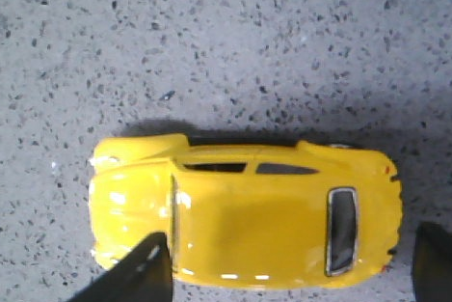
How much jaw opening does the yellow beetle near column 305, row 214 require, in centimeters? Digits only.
4.4

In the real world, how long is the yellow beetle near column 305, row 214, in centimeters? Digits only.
10.0

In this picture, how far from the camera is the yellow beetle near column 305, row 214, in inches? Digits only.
5.4

